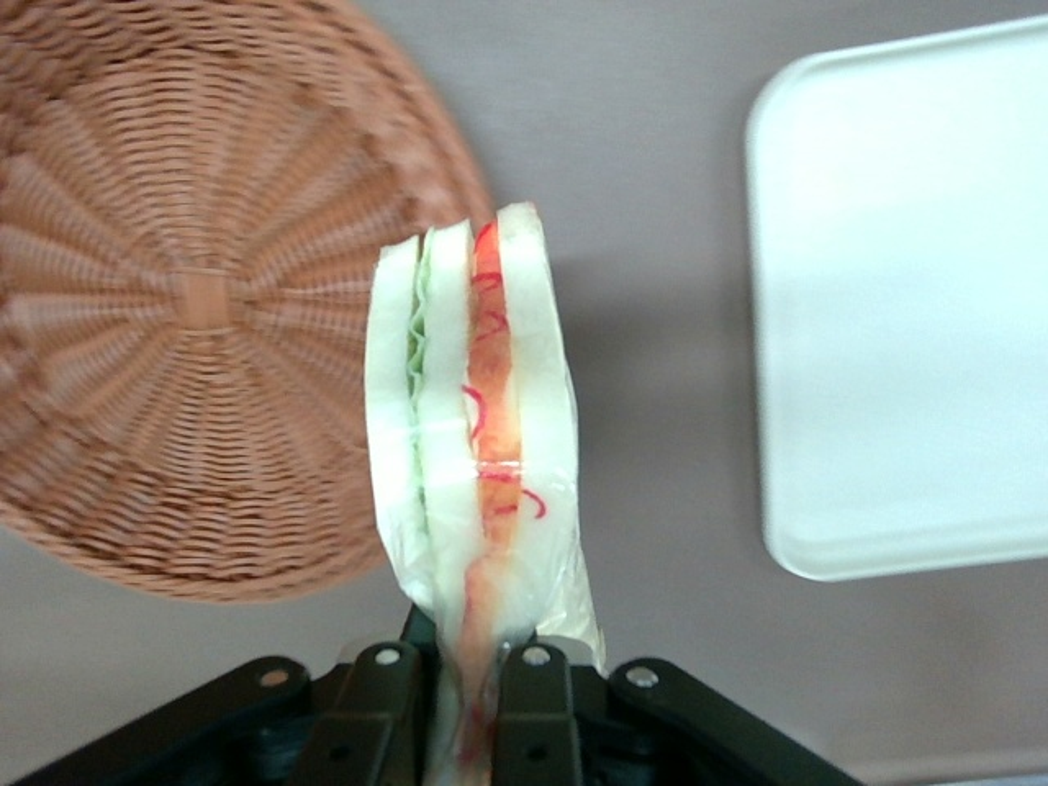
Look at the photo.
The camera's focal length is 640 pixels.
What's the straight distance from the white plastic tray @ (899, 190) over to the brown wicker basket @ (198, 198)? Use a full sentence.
The brown wicker basket @ (198, 198) lies at a distance from the white plastic tray @ (899, 190) of about 32.9cm.
